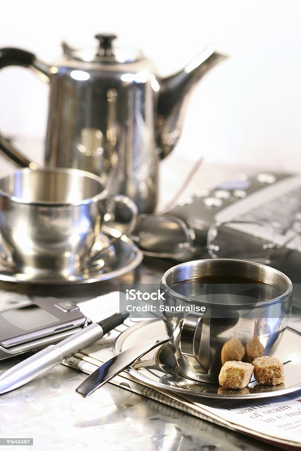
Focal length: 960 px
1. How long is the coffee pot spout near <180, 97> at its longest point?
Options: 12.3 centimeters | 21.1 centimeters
12.3 centimeters
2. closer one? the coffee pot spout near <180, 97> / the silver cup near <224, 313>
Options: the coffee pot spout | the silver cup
the silver cup
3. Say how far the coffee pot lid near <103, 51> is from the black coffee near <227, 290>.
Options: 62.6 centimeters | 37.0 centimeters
37.0 centimeters
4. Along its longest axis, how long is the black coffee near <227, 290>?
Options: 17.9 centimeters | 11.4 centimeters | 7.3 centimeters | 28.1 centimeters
7.3 centimeters
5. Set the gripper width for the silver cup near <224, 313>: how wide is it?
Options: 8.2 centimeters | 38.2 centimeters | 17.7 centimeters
8.2 centimeters
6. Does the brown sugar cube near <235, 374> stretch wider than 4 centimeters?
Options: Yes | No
No
